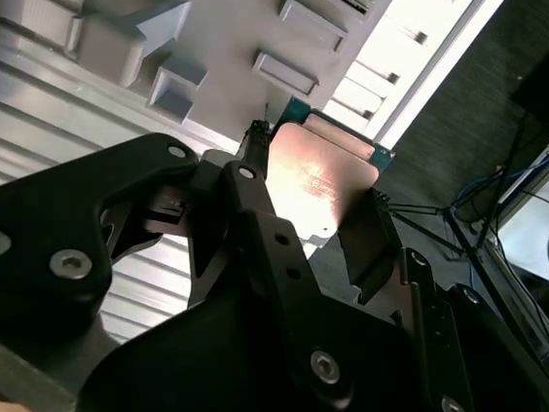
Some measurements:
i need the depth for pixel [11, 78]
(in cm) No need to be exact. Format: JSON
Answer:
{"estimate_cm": 36}
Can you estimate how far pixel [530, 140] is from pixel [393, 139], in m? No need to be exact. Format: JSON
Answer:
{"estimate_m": 1.14}
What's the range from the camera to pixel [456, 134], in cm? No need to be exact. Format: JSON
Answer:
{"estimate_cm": 126}
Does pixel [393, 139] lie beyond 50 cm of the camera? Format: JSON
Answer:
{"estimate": false}
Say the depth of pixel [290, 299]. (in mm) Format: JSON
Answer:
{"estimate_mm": 72}
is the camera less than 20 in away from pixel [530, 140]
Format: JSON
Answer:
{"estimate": false}
